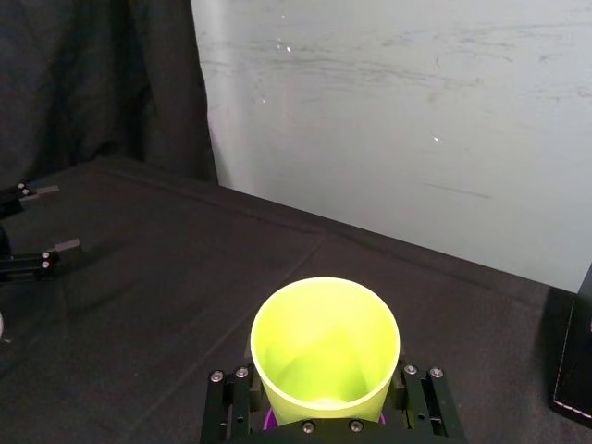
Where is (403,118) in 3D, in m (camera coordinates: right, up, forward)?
(0.188, 0.196, 0.654)

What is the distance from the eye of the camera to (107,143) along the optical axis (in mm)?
760

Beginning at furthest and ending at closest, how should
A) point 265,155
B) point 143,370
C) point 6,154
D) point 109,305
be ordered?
point 265,155 > point 6,154 > point 109,305 > point 143,370

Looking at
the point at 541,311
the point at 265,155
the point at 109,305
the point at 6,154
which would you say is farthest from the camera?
the point at 265,155

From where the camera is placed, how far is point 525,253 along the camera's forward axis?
63.6 cm

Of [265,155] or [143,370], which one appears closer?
[143,370]

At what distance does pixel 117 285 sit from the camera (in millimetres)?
425

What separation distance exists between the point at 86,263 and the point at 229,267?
191 mm

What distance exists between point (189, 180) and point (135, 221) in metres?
0.141

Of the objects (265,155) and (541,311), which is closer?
(541,311)

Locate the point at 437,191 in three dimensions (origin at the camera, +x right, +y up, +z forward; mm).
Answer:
(259, 69, 680)

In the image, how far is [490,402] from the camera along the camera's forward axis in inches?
10.92

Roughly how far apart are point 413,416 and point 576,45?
551 mm

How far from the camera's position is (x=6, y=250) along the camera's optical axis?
12.25 inches

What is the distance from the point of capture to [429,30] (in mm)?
562

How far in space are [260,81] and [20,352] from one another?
66.9cm

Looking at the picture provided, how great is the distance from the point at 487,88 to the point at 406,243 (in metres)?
0.296

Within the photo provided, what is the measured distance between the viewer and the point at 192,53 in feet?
2.345

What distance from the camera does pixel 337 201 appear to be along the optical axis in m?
0.842

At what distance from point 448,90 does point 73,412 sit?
2.092ft

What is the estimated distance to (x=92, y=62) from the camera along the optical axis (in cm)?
66.5

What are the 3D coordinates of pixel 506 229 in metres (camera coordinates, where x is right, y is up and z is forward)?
(0.364, -0.003, 0.635)
